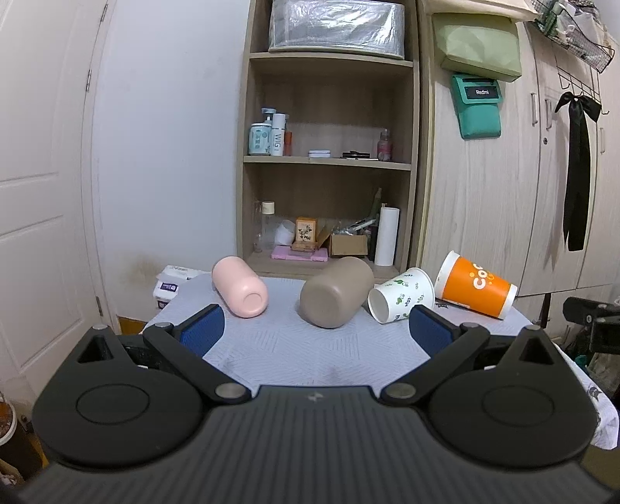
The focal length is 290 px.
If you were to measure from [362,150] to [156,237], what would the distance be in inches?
37.73

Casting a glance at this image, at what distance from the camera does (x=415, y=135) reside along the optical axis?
72.3cm

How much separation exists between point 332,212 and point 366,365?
2.608ft

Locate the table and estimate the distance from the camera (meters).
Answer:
[310, 361], 0.306 meters

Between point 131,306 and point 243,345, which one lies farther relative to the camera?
point 131,306

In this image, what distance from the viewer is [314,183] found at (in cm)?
103.6

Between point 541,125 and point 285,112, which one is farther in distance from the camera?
point 285,112

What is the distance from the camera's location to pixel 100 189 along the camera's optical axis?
1.110 m

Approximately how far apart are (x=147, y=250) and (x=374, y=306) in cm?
117.3

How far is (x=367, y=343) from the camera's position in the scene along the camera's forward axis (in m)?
0.345

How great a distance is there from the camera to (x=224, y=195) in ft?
3.719

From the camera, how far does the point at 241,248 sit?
82.0 centimetres

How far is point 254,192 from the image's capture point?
0.894 m

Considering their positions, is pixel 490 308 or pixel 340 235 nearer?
pixel 490 308

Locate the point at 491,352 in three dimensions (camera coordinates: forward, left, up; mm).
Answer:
(81, -61, -38)

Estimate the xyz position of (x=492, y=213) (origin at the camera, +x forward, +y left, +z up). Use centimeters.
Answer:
(70.5, -50.3, 7.8)

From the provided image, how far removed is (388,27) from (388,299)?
2.400 feet

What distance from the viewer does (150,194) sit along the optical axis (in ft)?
3.711
